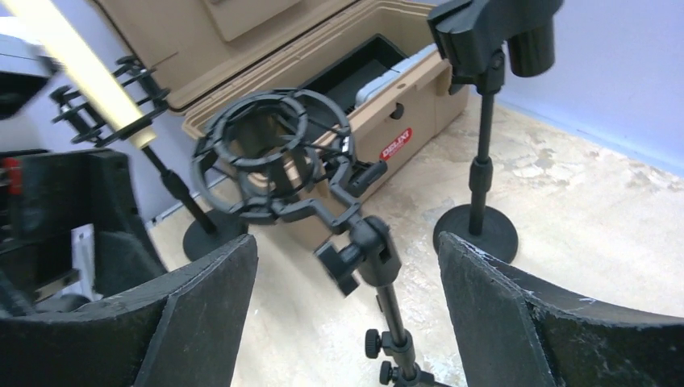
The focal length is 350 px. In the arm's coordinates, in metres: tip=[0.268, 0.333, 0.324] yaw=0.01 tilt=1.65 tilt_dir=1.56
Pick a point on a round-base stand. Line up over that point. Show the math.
Round-base stand: at (494, 241)
Going straight down, the gripper lands at: (348, 273)
Gap right in the image: about 0.144 m
Gap up in the image: about 0.207 m
Image right, in the arm's axes = (cos(yaw), sin(yaw)) = (cos(0.01), sin(0.01)) = (1.000, 0.010)
Image up, in the arm's axes = (-sin(yaw), cos(yaw)) = (-0.010, 1.000)
Move = gap right * image right + gap up * image up = 0.144 * (1.000, 0.010) + 0.207 * (-0.010, 1.000) = (0.142, 0.208) m
Target = tip + move = (0.268, 0.333) + (0.142, 0.208) = (0.410, 0.541) m
Length of the move = sqrt(0.142^2 + 0.208^2) = 0.252 m
Already lined up (within 0.02 m)? 0.252 >= 0.02, so no
